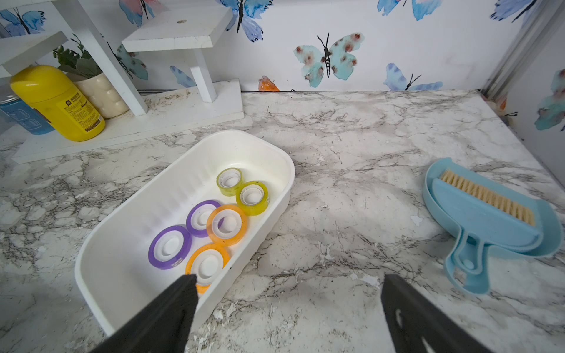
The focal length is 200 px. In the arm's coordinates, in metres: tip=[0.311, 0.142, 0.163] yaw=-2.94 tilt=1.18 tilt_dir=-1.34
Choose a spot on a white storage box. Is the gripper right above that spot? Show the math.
White storage box: at (171, 181)
Where the gripper would land: (295, 327)
Gap right in the image ≈ -0.170 m
Gap up in the image ≈ 0.154 m
Image right, in the arm's axes = (cos(yaw), sin(yaw)) = (cos(-2.94), sin(-2.94)) = (-0.980, -0.200)
Image up, in the arm's axes = (-sin(yaw), cos(yaw)) = (0.200, -0.980)
Move = gap right × image right + gap up × image up = -0.170 × (-0.980, -0.200) + 0.154 × (0.200, -0.980) = (0.197, -0.117) m
Target = tip + move = (0.311, 0.142) + (0.197, -0.117) = (0.508, 0.025) m
Length of the move = √(0.197² + (-0.117)²) = 0.229 m
Lined up (within 0.02 m)? 0.229 ≥ 0.02, so no
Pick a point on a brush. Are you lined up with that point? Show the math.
Brush: at (488, 220)
Where the gripper would land: (295, 327)
Gap right in the image ≈ 0.242 m
Gap up in the image ≈ 0.097 m
Image right, in the arm's axes = (cos(yaw), sin(yaw)) = (cos(-2.94), sin(-2.94)) = (-0.980, -0.200)
Image up, in the arm's axes = (-sin(yaw), cos(yaw)) = (0.200, -0.980)
Move = gap right × image right + gap up × image up = 0.242 × (-0.980, -0.200) + 0.097 × (0.200, -0.980) = (-0.218, -0.143) m
Target = tip + move = (0.311, 0.142) + (-0.218, -0.143) = (0.093, -0.001) m
Length of the move = √((-0.218)² + (-0.143)²) = 0.261 m
Lined up (within 0.02 m)? 0.261 ≥ 0.02, so no
